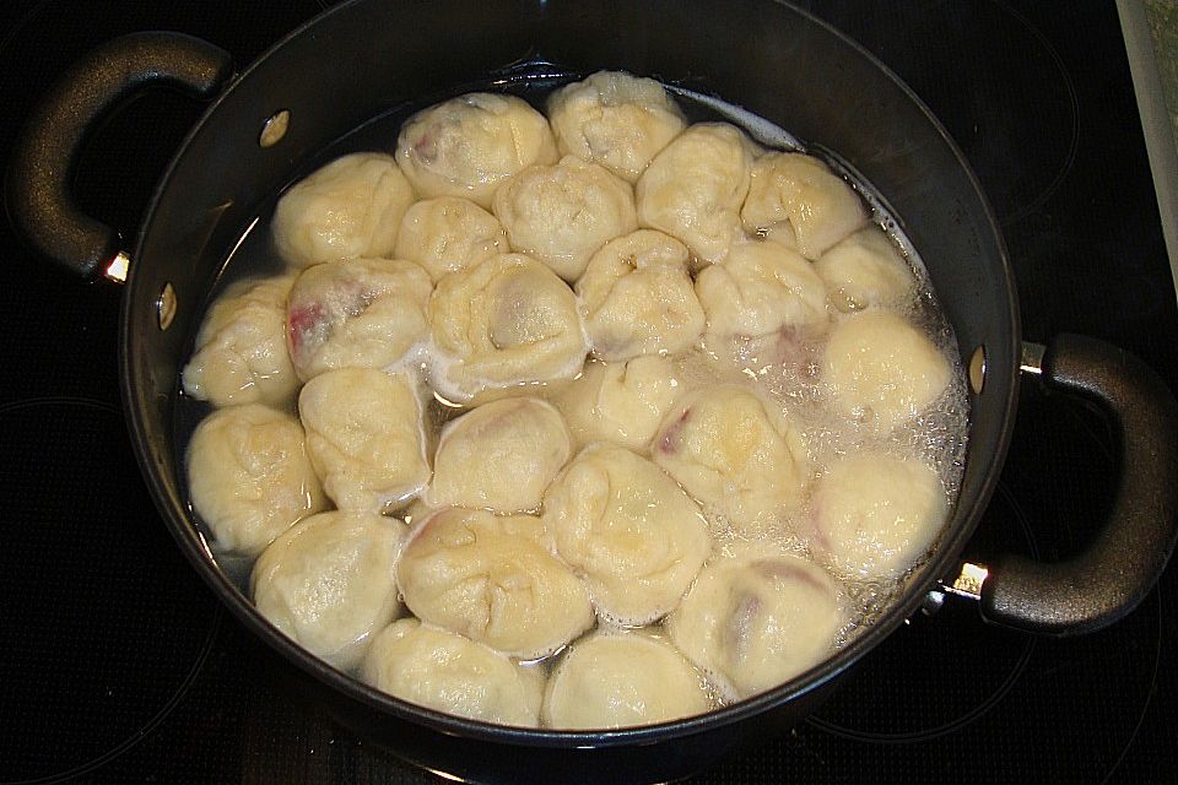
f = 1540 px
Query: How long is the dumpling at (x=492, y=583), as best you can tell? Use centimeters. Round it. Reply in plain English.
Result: The estimated length of the dumpling at (x=492, y=583) is 6 cm.
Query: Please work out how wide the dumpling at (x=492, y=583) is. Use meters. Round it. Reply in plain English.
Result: The real width of the dumpling at (x=492, y=583) is roughly 0.04 m.
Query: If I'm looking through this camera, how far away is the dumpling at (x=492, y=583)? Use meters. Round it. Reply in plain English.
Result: The camera is separated from the dumpling at (x=492, y=583) by 0.48 m.
